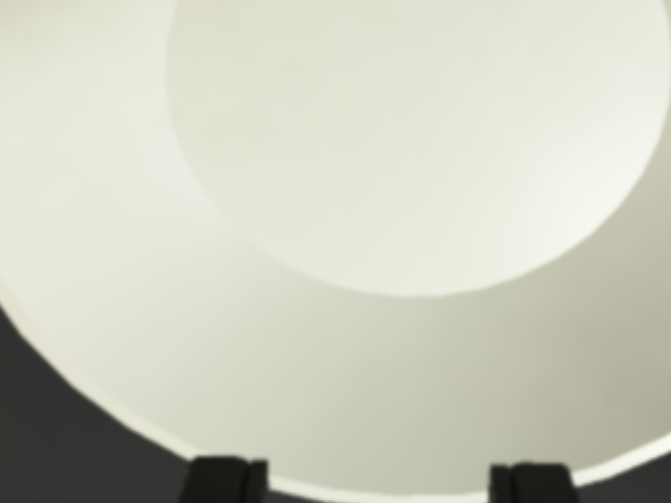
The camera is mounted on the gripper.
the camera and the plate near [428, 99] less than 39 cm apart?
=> yes
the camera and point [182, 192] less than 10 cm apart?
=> no
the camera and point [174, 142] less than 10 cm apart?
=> no
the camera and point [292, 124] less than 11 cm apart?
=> no
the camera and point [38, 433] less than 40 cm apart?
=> yes
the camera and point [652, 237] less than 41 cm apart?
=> yes
